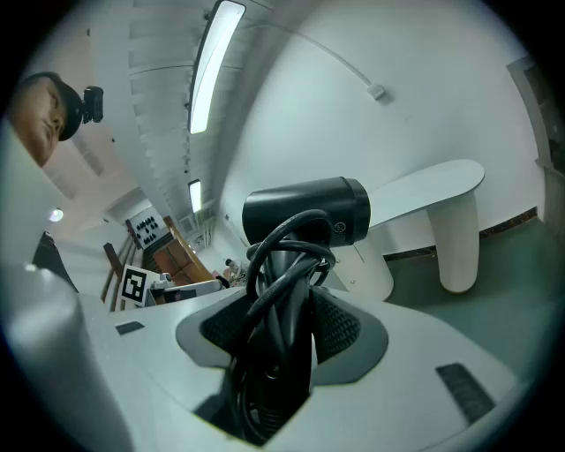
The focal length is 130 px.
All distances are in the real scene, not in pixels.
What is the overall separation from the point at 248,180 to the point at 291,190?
2044mm

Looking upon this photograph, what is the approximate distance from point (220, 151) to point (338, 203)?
2.576 m

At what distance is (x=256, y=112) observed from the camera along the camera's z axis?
1219 mm

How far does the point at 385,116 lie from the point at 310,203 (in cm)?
109.0

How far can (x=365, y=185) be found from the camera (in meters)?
0.971

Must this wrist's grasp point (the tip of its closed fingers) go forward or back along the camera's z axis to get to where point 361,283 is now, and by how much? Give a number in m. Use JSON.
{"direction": "forward", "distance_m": 0.708}

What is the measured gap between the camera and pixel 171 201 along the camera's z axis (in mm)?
2257

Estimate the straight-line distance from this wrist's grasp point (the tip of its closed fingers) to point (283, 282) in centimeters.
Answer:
3.7

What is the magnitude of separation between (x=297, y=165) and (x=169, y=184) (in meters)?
2.215

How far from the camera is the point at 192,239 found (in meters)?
4.353

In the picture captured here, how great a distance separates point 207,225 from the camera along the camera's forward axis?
4.283 m

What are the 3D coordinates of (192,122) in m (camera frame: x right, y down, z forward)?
(-0.862, -0.980, 0.952)

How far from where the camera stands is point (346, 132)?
849mm

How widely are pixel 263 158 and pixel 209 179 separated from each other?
5.966 ft

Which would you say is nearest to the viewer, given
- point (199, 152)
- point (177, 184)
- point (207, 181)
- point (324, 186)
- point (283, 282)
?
point (283, 282)

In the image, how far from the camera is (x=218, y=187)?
2854mm

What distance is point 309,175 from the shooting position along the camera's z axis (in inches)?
50.26

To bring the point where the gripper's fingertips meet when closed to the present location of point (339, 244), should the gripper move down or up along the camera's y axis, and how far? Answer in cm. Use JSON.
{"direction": "up", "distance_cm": 3.4}

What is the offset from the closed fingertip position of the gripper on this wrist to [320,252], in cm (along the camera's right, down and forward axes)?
(3.4, -3.2, -1.5)

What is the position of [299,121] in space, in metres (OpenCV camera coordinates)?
(0.157, -0.920, 1.018)

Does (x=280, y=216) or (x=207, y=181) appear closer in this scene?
(x=280, y=216)

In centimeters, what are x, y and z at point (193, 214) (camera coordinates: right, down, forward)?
(-231.6, -25.2, 310.7)

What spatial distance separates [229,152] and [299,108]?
1412 millimetres

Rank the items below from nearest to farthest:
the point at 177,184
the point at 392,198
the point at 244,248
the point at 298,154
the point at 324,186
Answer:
the point at 324,186, the point at 392,198, the point at 298,154, the point at 177,184, the point at 244,248

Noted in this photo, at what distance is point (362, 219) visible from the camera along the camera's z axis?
0.357 ft

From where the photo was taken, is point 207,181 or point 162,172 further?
point 207,181

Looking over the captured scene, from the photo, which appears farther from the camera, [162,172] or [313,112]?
[162,172]
